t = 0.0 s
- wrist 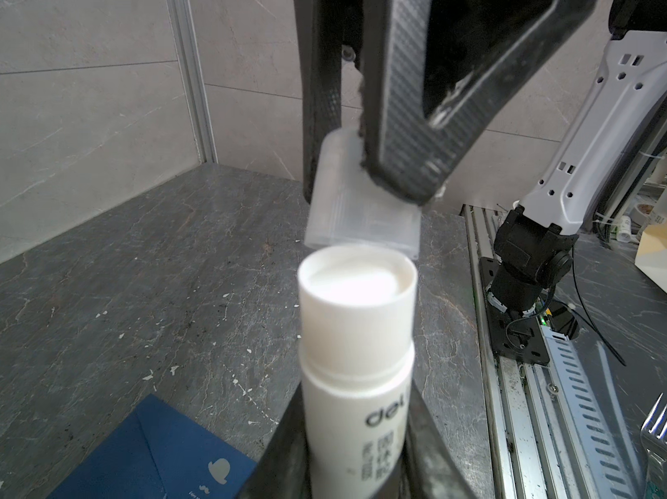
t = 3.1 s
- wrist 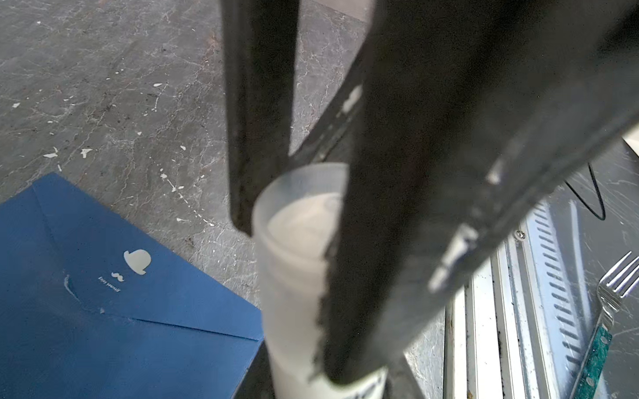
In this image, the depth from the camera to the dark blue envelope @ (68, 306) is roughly twenty-one centimetres.
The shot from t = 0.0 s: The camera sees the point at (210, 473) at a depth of twenty-seven centimetres.
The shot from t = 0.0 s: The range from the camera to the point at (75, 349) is thirty-six centimetres.
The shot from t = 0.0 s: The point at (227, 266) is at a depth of forty-eight centimetres.
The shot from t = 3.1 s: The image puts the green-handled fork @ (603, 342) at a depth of twenty-seven centimetres.
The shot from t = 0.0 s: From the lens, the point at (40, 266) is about forty-six centimetres away.
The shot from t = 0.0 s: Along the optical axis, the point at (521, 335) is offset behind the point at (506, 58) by thirty-two centimetres.
